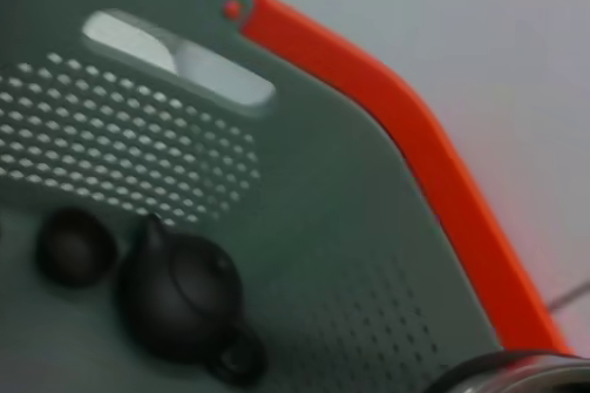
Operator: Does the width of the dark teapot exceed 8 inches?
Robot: nope
